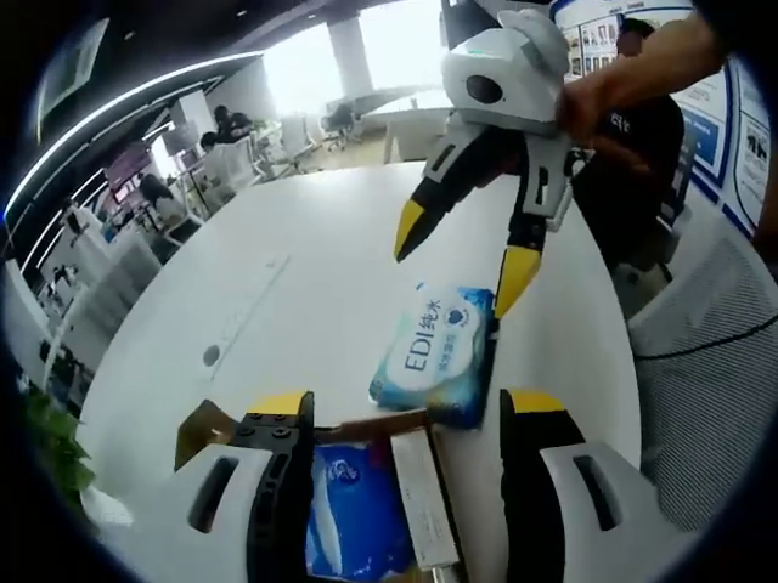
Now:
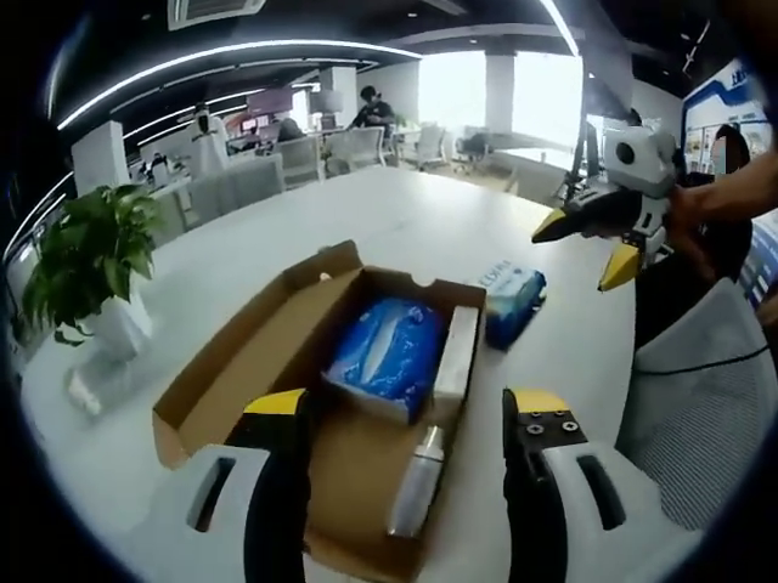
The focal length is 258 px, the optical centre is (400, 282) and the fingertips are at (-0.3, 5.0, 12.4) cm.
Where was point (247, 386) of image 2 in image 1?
out of view
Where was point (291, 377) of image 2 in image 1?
out of view
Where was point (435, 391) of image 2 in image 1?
[421, 566]
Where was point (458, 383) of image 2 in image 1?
[442, 543]
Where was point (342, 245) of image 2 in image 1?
[204, 406]
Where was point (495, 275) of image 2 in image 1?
[425, 340]
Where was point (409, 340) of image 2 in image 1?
[354, 509]
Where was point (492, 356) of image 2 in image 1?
[466, 437]
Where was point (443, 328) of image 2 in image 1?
[388, 475]
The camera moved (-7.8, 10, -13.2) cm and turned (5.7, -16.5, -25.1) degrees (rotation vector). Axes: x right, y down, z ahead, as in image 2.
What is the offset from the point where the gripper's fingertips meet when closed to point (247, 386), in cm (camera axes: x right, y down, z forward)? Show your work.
Match in image 1: out of view, so can't triangulate
Depth ≈ 20.2 cm
Right of the camera ≈ -14.7 cm
Down from the camera ≈ 10.1 cm
From the fingertips = (right, down, depth) − fingertips = (-14.7, 10.1, 20.2) − (-0.3, 5.0, 12.4) = (-14.4, 5.1, 7.8) cm
Between the fingers? no
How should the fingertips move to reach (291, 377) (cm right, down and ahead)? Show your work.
Match in image 1: out of view, so can't triangulate
Depth ≈ 20.0 cm
Right of the camera ≈ -9.5 cm
Down from the camera ≈ 8.3 cm
From the fingertips = (right, down, depth) − fingertips = (-9.5, 8.3, 20.0) − (-0.3, 5.0, 12.4) = (-9.2, 3.3, 7.6) cm
Between the fingers? no
